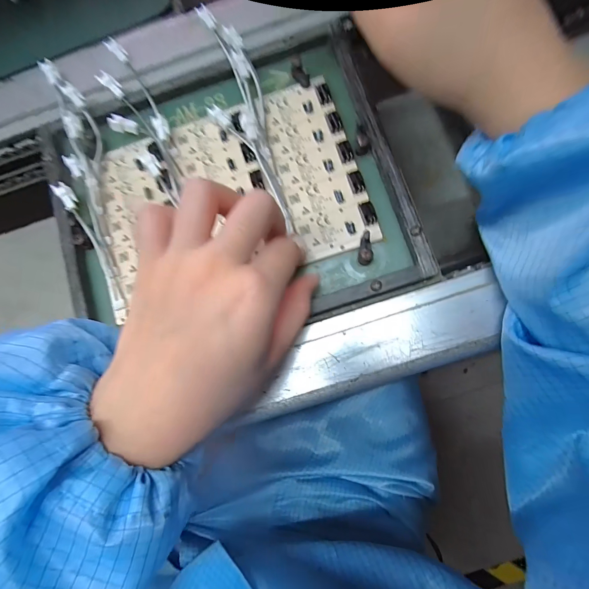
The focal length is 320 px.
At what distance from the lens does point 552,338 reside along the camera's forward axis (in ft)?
0.566

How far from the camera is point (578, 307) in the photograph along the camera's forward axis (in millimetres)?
158

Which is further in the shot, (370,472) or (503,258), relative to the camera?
(370,472)

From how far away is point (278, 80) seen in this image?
24.3cm

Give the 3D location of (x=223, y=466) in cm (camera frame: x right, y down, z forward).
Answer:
(-8.7, 20.9, 39.3)

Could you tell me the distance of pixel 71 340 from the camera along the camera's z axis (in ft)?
0.507

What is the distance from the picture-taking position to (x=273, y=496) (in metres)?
0.365

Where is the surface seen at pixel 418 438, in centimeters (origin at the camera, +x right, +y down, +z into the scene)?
(16.2, 18.8, 42.0)

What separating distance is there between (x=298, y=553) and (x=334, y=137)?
1.078 ft

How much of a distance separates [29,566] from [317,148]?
256mm

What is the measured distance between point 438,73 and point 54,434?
231 millimetres

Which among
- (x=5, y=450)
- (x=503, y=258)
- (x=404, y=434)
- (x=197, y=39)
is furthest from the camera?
(x=404, y=434)

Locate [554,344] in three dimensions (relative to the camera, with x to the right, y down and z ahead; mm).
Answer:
(140, 27, 174)

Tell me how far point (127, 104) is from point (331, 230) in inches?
7.02

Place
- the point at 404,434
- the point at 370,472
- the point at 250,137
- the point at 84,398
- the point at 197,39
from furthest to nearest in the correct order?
the point at 404,434 > the point at 370,472 > the point at 197,39 > the point at 250,137 > the point at 84,398

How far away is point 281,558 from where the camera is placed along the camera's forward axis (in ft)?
0.846

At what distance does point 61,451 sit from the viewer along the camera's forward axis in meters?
0.117

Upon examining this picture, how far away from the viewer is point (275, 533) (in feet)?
1.150

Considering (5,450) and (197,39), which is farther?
(197,39)

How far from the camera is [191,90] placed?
247mm

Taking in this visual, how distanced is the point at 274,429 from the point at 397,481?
15.7 centimetres

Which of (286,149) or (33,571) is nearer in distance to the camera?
(33,571)

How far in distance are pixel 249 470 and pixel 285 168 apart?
346mm
